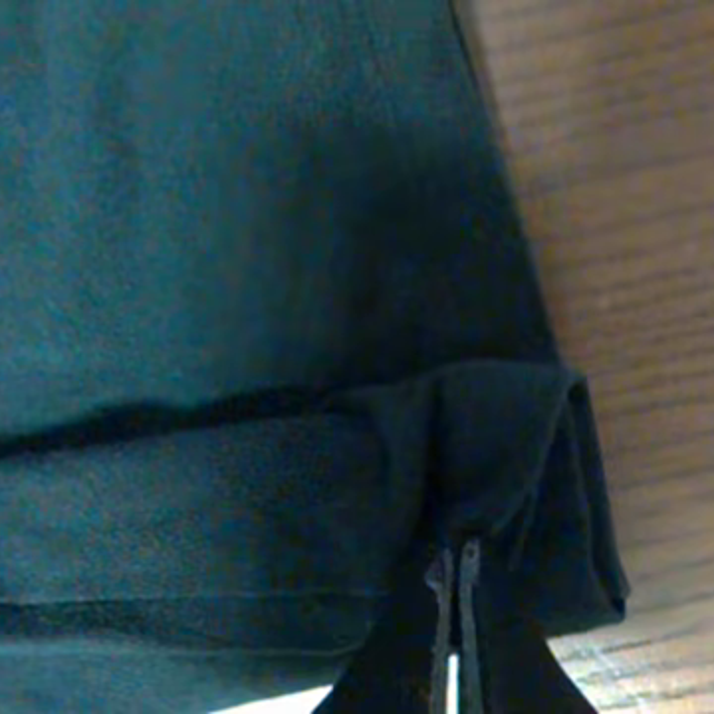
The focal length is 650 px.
Q1. Which way in the image should the gripper move, vertically, to back off from the black garment seen at [193, 356]? Reply with up or down.
A1. Down

Q2. Judging by the picture, is the gripper right of the black garment seen at [193, 356] or left of it?
A2. Right

Q3. If the gripper travels 2 inches the way it's pointing, do its fingertips pass the point level with the black garment seen at [193, 356]? Answer yes or no.
A3. Yes

